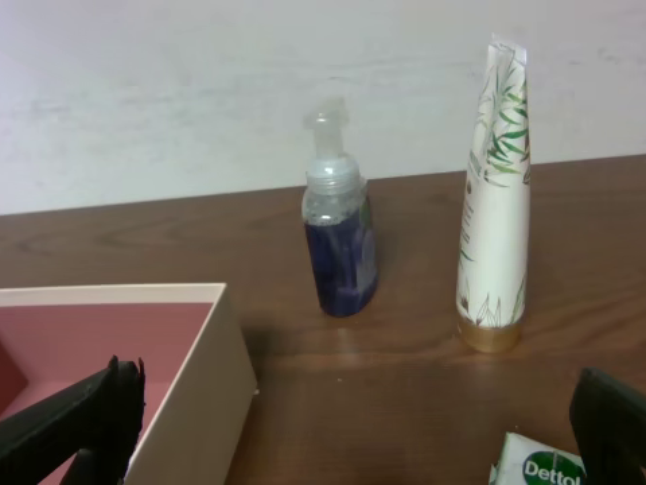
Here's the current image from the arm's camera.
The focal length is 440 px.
- Find the true width of the white lotion tube.
[A] 0.8 in
[B] 3.2 in
[C] 0.4 in
[D] 1.6 in
- [D] 1.6 in
- real length of the white lotion tube?
[A] 2.9 in
[B] 8.1 in
[C] 4.8 in
[D] 13.7 in
- [B] 8.1 in
